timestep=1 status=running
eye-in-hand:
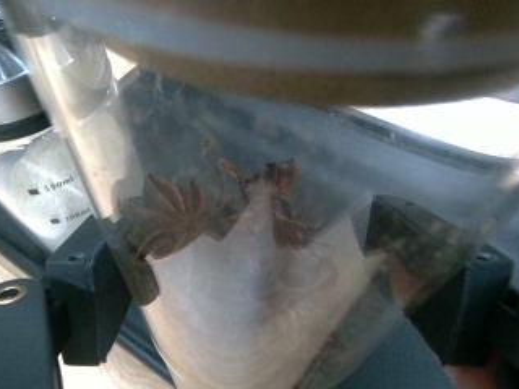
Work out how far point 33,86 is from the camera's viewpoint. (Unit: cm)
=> 10.3 cm
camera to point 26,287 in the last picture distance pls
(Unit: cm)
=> 6.1 cm
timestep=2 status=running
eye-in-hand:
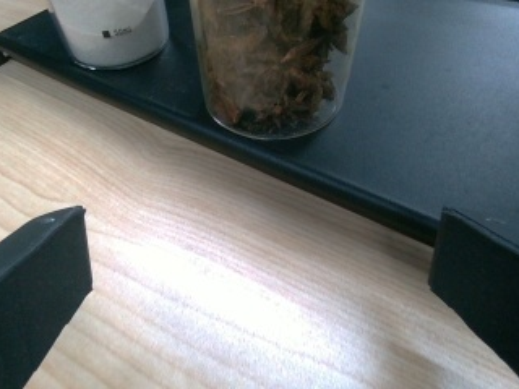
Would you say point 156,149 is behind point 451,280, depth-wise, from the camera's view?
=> yes
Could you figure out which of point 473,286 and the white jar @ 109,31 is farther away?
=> the white jar @ 109,31
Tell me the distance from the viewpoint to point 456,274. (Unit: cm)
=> 8.6 cm
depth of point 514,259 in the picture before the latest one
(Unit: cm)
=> 19.5 cm
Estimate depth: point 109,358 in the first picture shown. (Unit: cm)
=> 16.0 cm
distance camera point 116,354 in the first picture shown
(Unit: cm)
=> 16.2 cm
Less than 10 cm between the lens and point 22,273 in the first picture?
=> no
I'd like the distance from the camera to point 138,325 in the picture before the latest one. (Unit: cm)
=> 16.0 cm
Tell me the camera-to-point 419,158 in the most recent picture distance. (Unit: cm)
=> 14.3 cm
